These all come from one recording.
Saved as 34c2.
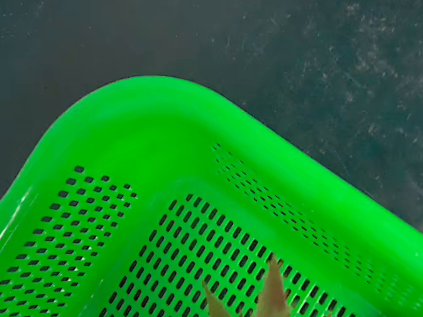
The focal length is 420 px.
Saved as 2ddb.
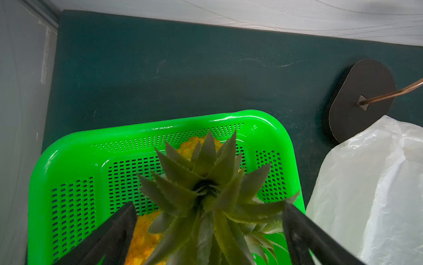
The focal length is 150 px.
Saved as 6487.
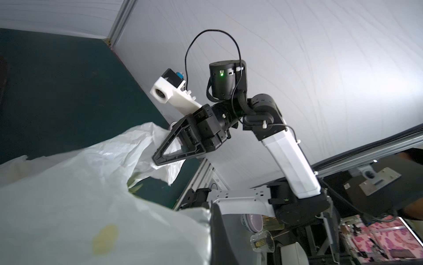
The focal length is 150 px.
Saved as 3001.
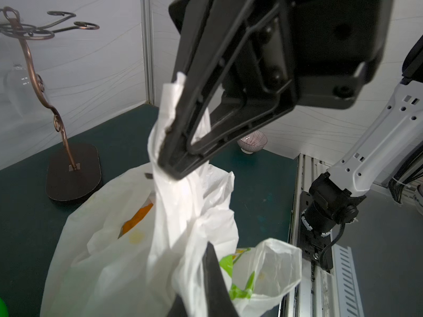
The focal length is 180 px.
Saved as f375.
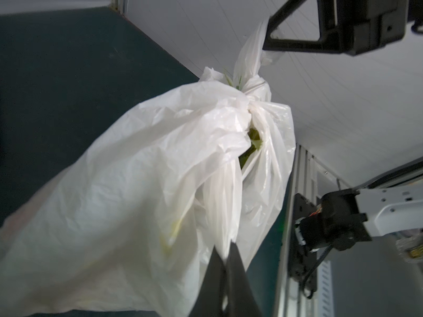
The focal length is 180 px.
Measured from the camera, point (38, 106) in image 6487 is three hundred ninety-two millimetres away.
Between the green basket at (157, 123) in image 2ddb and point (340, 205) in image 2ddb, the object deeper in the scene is point (340, 205) in image 2ddb.
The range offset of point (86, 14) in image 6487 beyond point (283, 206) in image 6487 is two hundred three millimetres.
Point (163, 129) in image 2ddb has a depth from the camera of two hundred twenty-six millimetres.
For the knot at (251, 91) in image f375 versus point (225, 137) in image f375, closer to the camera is point (225, 137) in image f375.
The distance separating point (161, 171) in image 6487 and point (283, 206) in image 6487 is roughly two hundred ninety-seven millimetres.
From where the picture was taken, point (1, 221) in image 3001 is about three hundred forty-five millimetres away.
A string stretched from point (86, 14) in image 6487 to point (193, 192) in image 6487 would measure seven hundred sixty-five millimetres.
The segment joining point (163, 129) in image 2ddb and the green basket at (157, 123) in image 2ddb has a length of twelve millimetres.
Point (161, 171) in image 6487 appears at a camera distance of two hundred thirty-nine millimetres.
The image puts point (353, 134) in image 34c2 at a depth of two hundred seventy-five millimetres.
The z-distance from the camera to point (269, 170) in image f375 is one hundred eighteen millimetres.
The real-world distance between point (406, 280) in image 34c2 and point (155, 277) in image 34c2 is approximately one hundred fifty-nine millimetres.
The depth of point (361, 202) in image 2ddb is two hundred forty-four millimetres.
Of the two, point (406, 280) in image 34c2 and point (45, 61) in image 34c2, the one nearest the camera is point (406, 280) in image 34c2.
